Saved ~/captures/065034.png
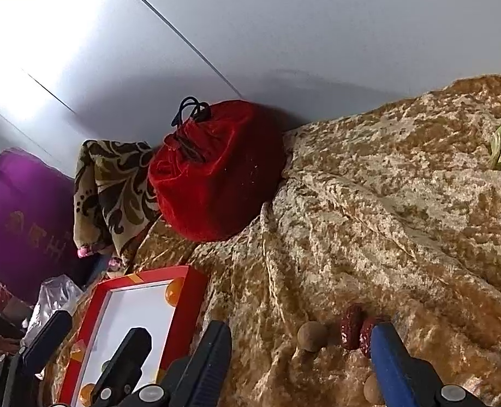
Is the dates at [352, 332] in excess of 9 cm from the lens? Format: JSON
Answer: {"result": true}
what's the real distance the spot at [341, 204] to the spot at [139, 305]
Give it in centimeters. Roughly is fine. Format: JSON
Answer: {"result_cm": 31}
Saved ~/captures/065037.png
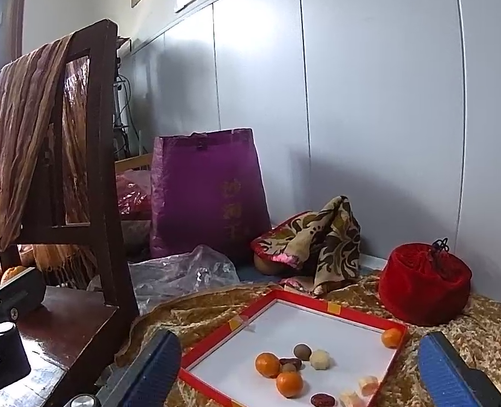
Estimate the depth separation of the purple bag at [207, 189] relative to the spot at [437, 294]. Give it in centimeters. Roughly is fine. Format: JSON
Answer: {"result_cm": 20}
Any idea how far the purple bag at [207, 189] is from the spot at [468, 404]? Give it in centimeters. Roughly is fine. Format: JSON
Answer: {"result_cm": 63}
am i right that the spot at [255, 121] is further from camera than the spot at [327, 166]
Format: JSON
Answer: {"result": true}
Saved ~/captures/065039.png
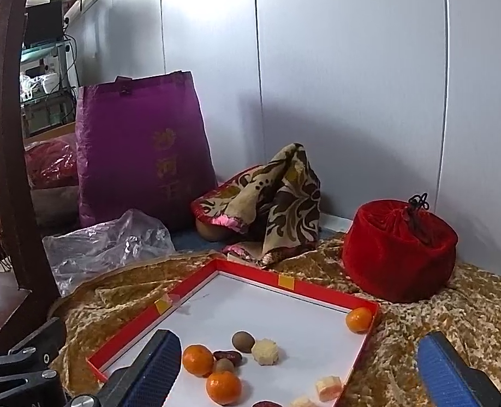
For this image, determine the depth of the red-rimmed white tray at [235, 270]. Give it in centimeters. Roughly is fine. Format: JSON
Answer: {"result_cm": 50}
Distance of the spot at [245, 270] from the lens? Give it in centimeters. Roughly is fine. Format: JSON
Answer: {"result_cm": 49}
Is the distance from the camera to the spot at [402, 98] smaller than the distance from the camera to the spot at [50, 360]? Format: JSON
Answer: {"result": false}
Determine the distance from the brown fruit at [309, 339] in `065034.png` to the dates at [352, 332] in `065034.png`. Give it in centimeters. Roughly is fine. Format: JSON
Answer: {"result_cm": 3}
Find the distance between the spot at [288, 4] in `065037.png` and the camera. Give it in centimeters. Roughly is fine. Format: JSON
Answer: {"result_cm": 76}
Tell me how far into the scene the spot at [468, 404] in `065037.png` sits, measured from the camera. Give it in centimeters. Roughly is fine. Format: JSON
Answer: {"result_cm": 6}
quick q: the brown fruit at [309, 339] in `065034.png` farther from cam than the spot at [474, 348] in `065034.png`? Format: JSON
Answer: {"result": true}
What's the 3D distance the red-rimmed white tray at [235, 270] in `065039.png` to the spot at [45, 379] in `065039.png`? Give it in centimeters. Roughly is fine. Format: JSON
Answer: {"result_cm": 40}
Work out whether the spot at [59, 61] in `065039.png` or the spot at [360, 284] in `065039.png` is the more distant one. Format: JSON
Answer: {"result": "spot at [59, 61] in `065039.png`"}
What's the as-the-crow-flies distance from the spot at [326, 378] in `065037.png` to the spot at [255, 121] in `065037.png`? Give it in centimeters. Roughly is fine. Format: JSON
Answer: {"result_cm": 74}
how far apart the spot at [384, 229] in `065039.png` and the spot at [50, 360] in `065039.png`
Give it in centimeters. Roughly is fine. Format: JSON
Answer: {"result_cm": 43}
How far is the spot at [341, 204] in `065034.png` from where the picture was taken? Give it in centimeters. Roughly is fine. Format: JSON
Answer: {"result_cm": 27}
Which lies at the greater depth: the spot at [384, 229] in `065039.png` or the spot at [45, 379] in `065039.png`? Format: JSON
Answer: {"result": "spot at [384, 229] in `065039.png`"}
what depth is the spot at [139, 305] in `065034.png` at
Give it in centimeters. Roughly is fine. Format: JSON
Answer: {"result_cm": 43}
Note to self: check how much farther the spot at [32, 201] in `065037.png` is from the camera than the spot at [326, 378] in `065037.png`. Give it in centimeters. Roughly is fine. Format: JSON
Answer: {"result_cm": 14}
